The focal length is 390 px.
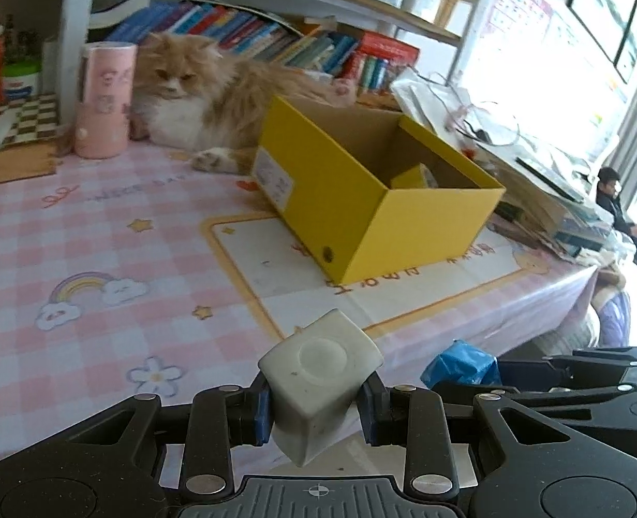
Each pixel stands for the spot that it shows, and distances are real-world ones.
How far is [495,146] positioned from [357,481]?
2.749 ft

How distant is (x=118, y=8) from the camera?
51.2 centimetres

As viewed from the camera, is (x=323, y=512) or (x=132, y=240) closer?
(x=323, y=512)

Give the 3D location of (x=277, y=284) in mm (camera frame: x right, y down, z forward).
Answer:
(-39, 24, 365)

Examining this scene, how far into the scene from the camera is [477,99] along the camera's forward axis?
152.7cm

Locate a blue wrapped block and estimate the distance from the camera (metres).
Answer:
(459, 363), 0.194 metres

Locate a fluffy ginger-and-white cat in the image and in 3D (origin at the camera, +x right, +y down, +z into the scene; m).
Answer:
[195, 97], at (-0.193, -0.256, 0.550)

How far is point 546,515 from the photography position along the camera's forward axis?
0.144ft

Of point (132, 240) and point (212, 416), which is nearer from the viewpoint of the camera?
point (212, 416)

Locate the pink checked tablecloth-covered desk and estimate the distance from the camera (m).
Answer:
[34, 242], 0.311 m

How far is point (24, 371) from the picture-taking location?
0.207 m

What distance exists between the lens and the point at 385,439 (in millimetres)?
95

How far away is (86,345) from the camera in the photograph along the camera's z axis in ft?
0.805

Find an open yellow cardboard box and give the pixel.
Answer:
(371, 200)

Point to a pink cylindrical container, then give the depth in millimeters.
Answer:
(104, 99), 432 millimeters

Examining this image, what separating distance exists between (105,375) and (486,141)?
87.7 cm

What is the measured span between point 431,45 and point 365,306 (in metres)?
1.075

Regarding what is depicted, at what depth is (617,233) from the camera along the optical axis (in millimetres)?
1847

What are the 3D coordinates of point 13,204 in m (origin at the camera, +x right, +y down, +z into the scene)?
(-0.357, -0.069, 0.346)

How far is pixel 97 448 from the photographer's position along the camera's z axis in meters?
0.062

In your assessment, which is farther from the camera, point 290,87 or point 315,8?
point 315,8

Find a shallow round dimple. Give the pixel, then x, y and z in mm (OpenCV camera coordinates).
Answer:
(321, 357), at (1, 31, 120)

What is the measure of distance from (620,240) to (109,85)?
2.494 m
